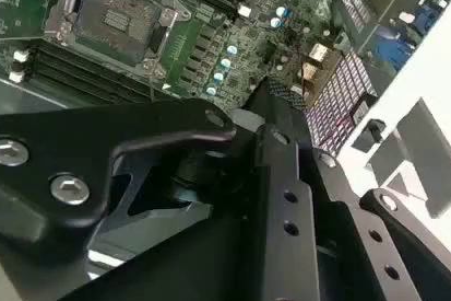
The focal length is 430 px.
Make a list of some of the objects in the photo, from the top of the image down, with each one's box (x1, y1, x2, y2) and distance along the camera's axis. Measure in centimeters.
blue cable connector: [411, 3, 440, 36]; 21.1 cm
blue cable connector: [373, 35, 413, 71]; 21.6 cm

